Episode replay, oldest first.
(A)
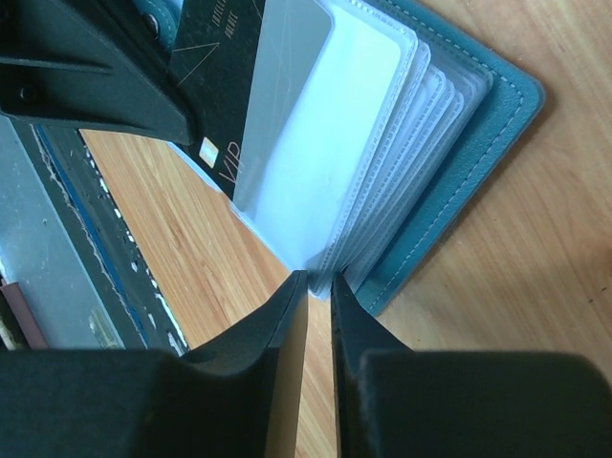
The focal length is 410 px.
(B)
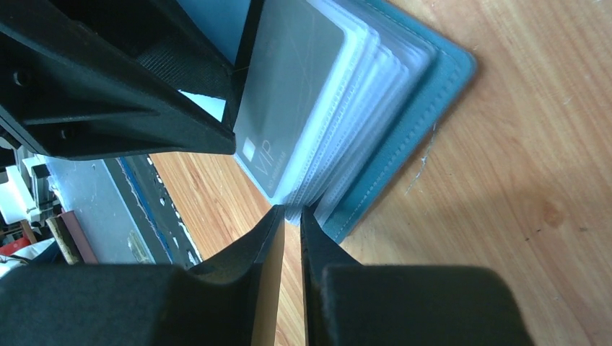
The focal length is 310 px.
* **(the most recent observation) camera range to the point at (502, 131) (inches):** 4
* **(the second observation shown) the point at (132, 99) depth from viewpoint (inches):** 5
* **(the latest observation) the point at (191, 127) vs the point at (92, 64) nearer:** point at (92, 64)
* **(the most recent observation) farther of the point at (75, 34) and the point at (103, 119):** point at (103, 119)
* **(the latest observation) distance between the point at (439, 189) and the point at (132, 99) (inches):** 5
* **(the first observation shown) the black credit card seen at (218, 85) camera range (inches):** 6
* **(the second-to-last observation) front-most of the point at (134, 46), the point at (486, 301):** point at (486, 301)
